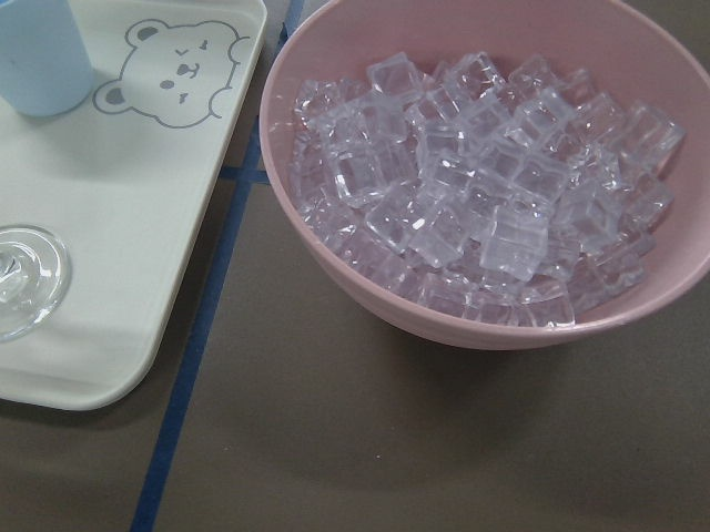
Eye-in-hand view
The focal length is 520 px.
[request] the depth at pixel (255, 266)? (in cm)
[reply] Roughly 29.1 centimeters
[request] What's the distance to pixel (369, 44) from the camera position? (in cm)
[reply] Roughly 26.9 centimeters
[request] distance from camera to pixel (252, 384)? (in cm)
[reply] Roughly 26.1 centimeters
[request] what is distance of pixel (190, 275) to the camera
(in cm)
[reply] Roughly 28.8 centimeters
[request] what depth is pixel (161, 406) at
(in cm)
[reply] Roughly 25.6 centimeters
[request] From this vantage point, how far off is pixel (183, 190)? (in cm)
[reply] Roughly 31.4 centimeters
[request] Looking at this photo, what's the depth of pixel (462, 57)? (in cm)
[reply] Roughly 28.9 centimeters
